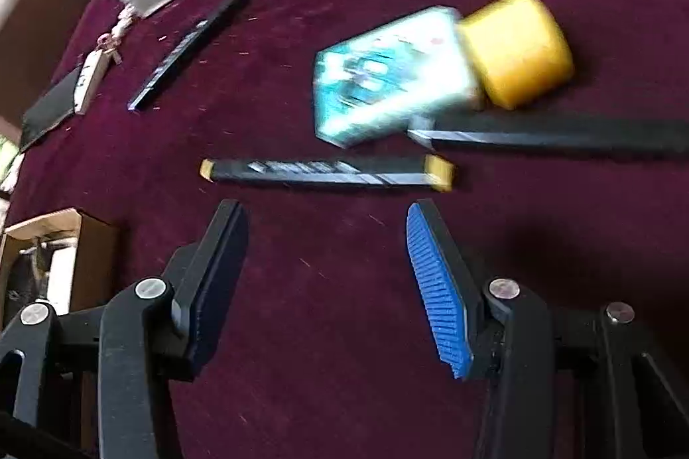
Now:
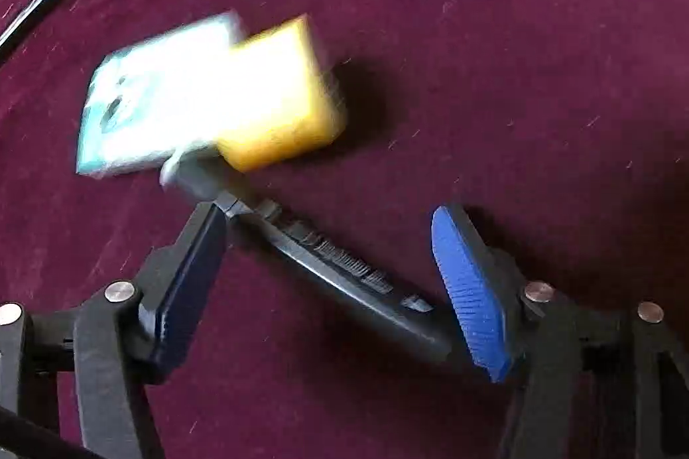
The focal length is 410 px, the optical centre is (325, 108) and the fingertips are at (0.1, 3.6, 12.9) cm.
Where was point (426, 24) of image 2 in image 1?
out of view
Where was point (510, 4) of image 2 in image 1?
out of view
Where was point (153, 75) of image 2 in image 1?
[394, 53]
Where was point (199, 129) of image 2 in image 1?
[457, 86]
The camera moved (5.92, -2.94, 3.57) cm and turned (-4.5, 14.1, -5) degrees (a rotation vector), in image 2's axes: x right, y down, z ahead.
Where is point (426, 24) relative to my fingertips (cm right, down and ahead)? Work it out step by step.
Match in image 1: out of view, so can't triangulate
Depth by eye ≈ 15.6 cm
Right of the camera ≈ 4.0 cm
Down from the camera ≈ -3.3 cm
From the fingertips = (right, down, depth) - fingertips = (4.0, -3.3, 15.6) - (0.1, 3.6, 12.9) = (3.9, -6.9, 2.7) cm
Is that point where the fingertips would close? no
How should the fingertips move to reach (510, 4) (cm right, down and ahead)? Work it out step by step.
Match in image 1: out of view, so can't triangulate
Depth by eye ≈ 14.8 cm
Right of the camera ≈ 7.4 cm
Down from the camera ≈ -4.1 cm
From the fingertips = (right, down, depth) - fingertips = (7.4, -4.1, 14.8) - (0.1, 3.6, 12.9) = (7.3, -7.7, 1.9) cm
Is that point where the fingertips would close? no
